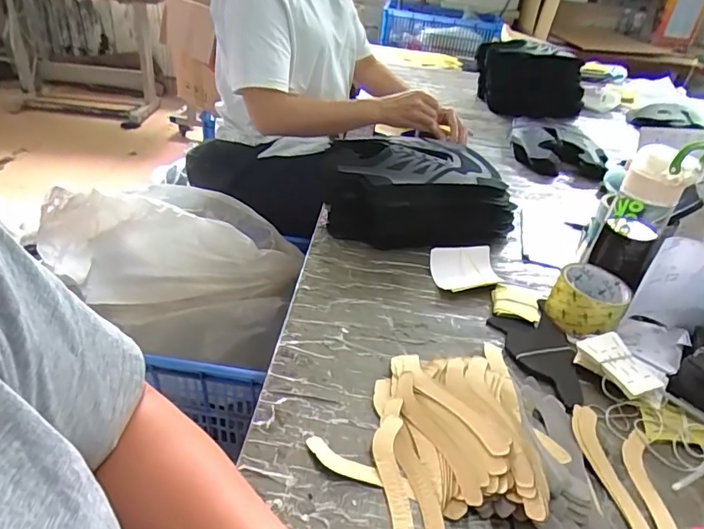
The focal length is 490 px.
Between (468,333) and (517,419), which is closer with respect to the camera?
(517,419)

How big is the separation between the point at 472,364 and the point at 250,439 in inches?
9.27

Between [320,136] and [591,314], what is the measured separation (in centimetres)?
65.5

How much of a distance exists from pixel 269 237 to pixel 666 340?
0.732 metres

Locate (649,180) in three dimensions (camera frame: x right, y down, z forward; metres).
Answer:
(0.352, -0.099, 0.577)

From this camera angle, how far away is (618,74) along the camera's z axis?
134.1cm

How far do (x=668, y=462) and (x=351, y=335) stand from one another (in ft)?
1.132

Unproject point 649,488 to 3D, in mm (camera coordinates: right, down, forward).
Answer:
(276, 208, 453)

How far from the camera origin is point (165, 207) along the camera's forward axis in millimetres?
914

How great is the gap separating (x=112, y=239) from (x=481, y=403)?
71.5 centimetres

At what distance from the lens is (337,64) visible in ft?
4.501

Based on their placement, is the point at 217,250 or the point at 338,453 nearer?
the point at 338,453

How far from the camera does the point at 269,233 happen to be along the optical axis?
3.448 feet

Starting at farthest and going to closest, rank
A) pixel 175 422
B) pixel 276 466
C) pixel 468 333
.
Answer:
pixel 468 333, pixel 276 466, pixel 175 422

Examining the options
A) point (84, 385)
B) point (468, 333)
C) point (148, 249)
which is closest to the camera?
point (84, 385)

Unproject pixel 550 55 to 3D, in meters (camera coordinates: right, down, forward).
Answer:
(0.504, -0.532, 1.241)

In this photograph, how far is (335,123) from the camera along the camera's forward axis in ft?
3.275

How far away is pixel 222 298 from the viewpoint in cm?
89.8

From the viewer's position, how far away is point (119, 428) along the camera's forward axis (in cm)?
33.1

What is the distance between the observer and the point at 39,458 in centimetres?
22.4

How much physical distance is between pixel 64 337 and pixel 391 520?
0.946 feet

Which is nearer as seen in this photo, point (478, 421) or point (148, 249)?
point (478, 421)

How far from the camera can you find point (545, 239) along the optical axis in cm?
92.1
